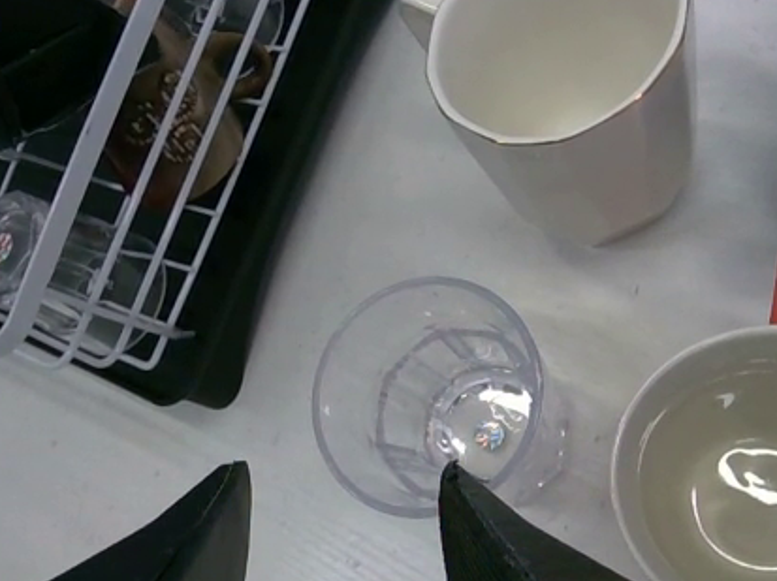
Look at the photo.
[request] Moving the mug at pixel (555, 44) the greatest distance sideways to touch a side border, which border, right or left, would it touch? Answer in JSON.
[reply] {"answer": "left"}
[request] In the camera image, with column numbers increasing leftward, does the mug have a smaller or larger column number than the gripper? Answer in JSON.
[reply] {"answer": "smaller"}
